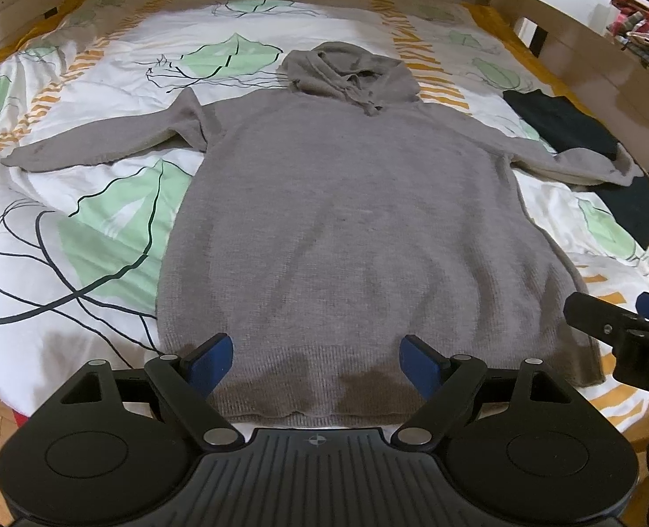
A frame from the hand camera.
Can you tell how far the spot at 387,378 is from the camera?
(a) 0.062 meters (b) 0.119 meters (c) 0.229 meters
(c)
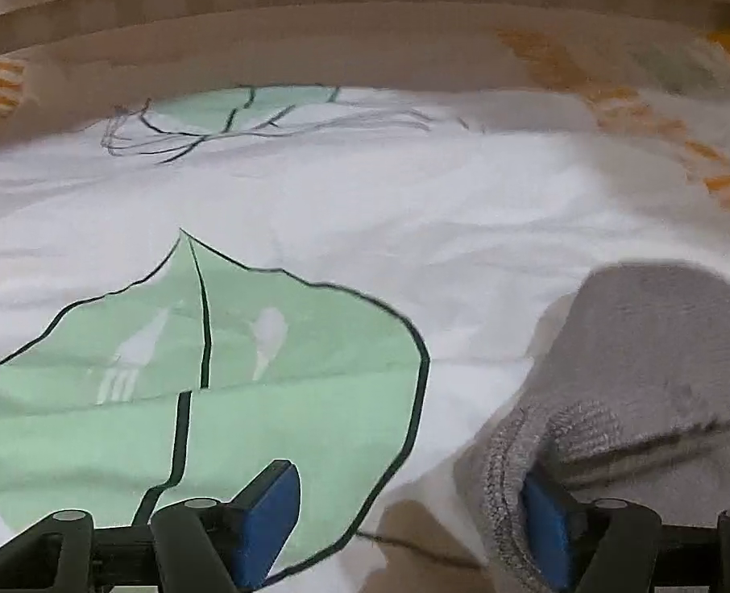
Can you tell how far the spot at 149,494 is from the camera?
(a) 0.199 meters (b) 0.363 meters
(a)
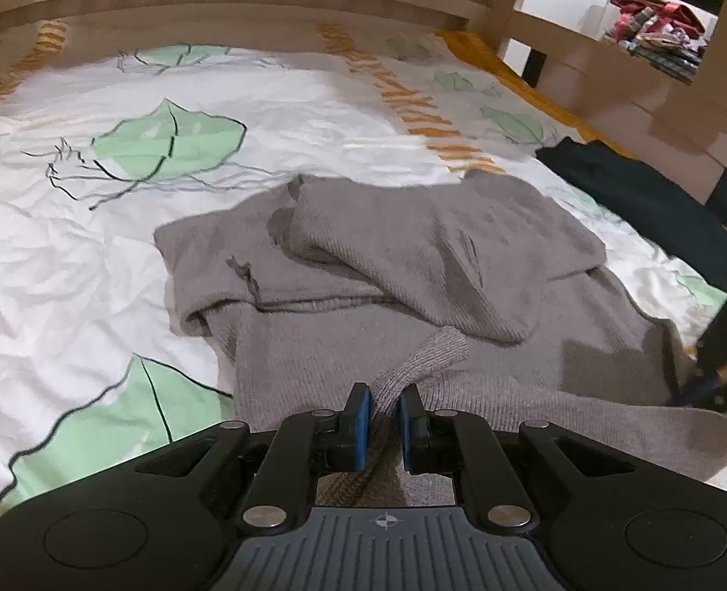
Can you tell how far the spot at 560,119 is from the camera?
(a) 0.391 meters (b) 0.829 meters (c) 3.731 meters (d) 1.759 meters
(b)
